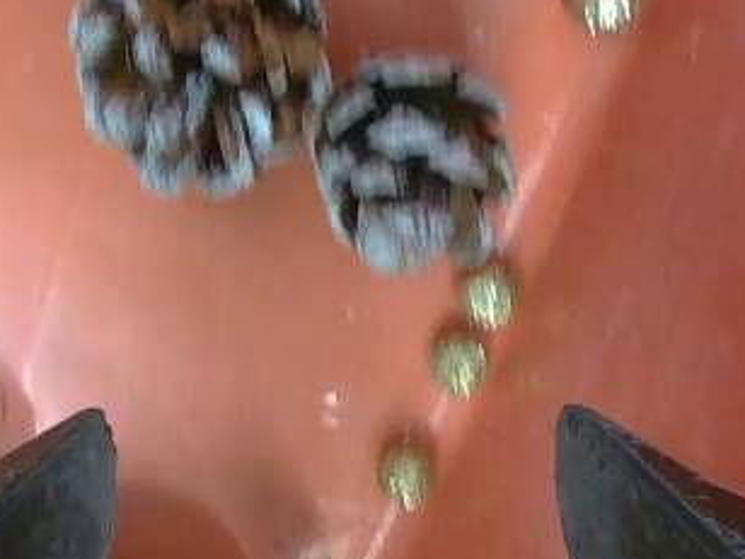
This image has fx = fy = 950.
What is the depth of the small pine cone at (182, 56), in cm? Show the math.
Real span ≈ 4.1 cm
Endpoints: (80, 77), (322, 29)
Apparent span = √((322 − 80)² + (77 − 29)²) = 247 px
Distance = focal length × real span / apparent span = 950 × 4.1 / 247 = 15.8 cm
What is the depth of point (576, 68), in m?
0.20
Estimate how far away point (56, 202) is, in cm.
19.8
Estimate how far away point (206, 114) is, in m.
0.15
